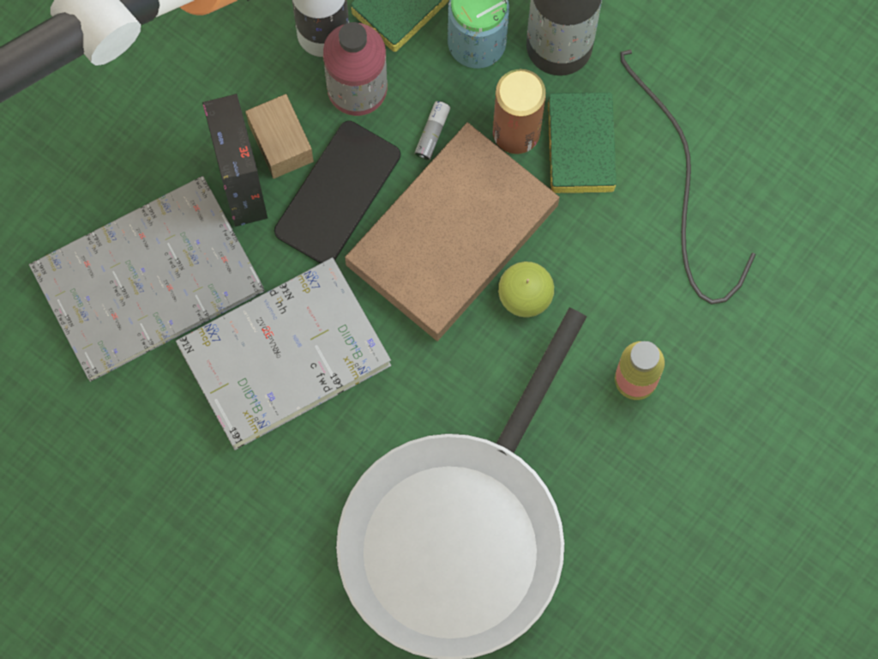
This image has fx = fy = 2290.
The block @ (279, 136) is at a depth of 2.53 metres.
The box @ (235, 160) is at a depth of 2.39 metres.
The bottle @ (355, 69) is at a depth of 2.47 metres.
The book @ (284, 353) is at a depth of 2.49 metres.
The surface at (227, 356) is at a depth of 2.49 metres.
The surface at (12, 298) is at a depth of 2.53 metres.
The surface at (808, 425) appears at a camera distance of 2.50 metres.
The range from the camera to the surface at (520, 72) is 2.45 metres.
